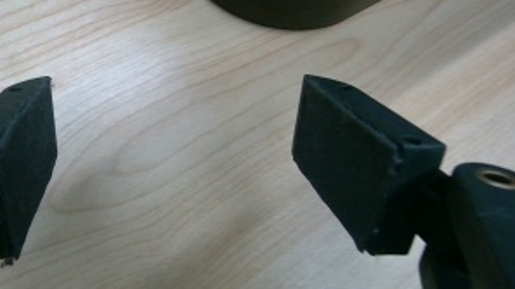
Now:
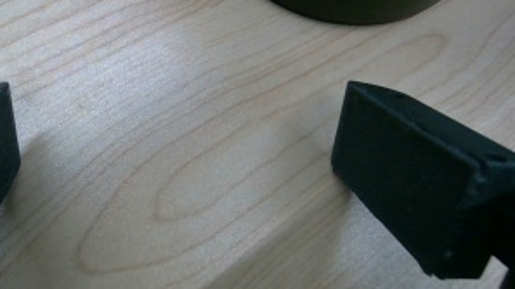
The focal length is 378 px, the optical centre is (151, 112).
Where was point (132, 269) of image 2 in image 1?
[92, 210]
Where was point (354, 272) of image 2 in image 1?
[269, 218]
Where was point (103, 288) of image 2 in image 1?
[68, 223]
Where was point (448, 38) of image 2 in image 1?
[362, 43]
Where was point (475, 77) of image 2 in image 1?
[380, 74]
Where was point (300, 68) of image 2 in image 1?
[240, 61]
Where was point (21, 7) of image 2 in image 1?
[14, 5]
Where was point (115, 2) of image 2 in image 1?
[92, 4]
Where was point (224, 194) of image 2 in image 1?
[170, 156]
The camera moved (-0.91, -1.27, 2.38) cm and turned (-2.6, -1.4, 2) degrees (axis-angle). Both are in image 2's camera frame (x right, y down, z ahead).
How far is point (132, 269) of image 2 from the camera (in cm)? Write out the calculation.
In image 1: (92, 210)
Lens distortion: small
With the camera's turn undone = (92, 210) rotated by (2.6, 1.4, -2) degrees = (105, 193)
Shift in y = 193 - 269 = -76 px
Pixels from centre = 193 - 112 = 81 px
Depth = (focal length × move down - pixels from centre × move ahead) / shift = (378 × (-1.27) - 81 × 2.38) / (-76) = (-480.06 - 192.78) / (-76) = -672.84 / (-76) = 8.9 cm
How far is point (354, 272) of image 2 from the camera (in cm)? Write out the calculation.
In image 1: (269, 218)
Lens distortion: small
With the camera's turn undone = (269, 218) rotated by (2.6, 1.4, -2) degrees = (281, 196)
Shift in y = 196 - 272 = -76 px
Pixels from centre = 196 - 112 = 84 px
Depth = (focal length × move down - pixels from centre × move ahead) / shift = (378 × (-1.27) - 84 × 2.38) / (-76) = (-480.06 - 199.92) / (-76) = -679.98 / (-76) = 8.9 cm
